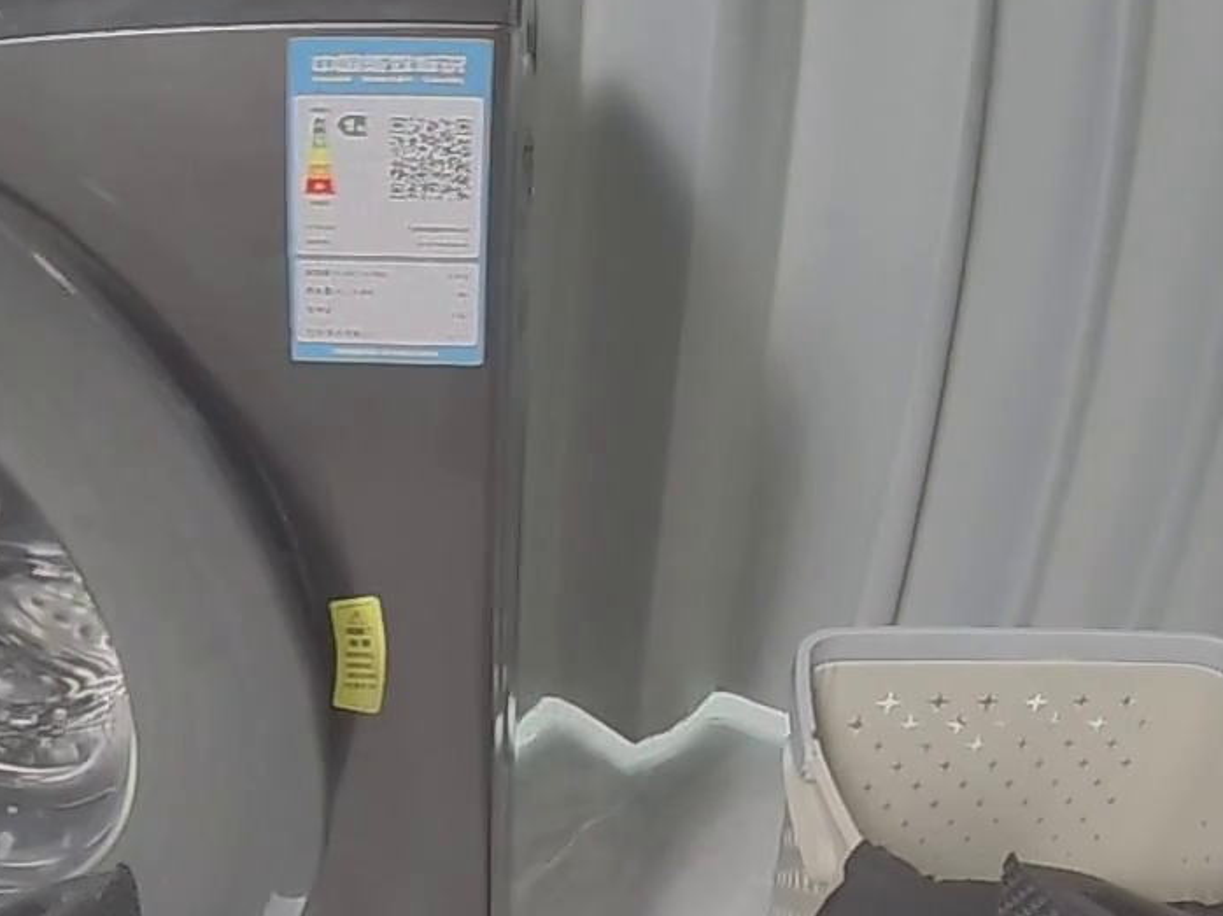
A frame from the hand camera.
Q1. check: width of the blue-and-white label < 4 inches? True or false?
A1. True

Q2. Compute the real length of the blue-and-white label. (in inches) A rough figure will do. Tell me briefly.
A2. Maybe 4 inches.

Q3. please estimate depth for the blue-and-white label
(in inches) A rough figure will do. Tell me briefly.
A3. Roughly 12 inches.

